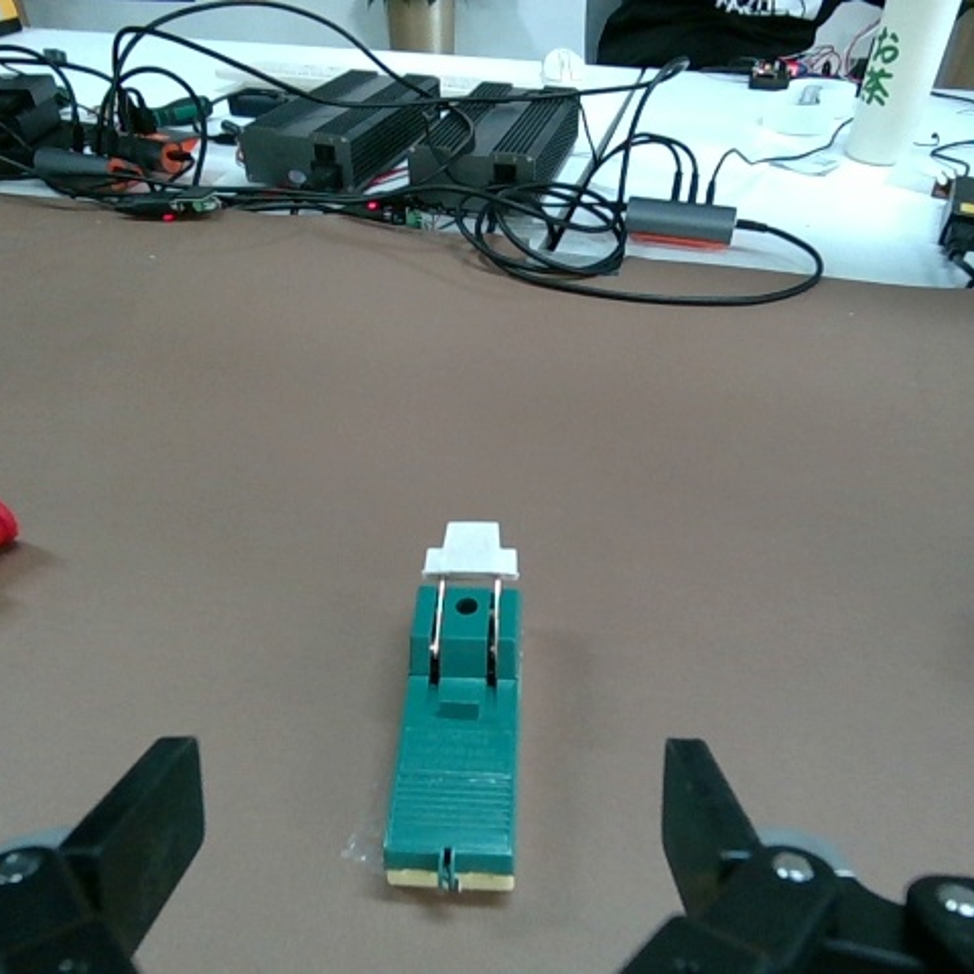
Q: Ignore everything else; how wide is the load switch?
A: Around 4.3 cm.
Q: how long is the load switch
A: Around 14.2 cm.
Q: Give me the range from the camera to the load switch.
A: Around 28.9 cm.
